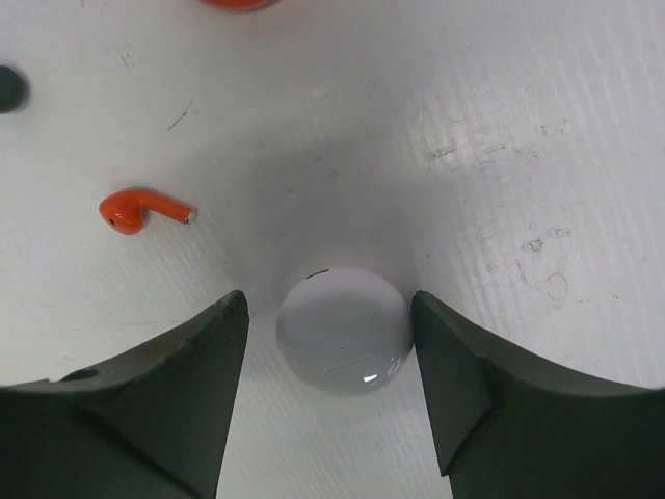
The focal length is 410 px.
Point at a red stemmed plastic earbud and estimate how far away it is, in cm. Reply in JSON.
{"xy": [123, 208], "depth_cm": 14.3}
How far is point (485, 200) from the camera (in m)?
0.138
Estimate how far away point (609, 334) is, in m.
0.148
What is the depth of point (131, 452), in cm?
6.5
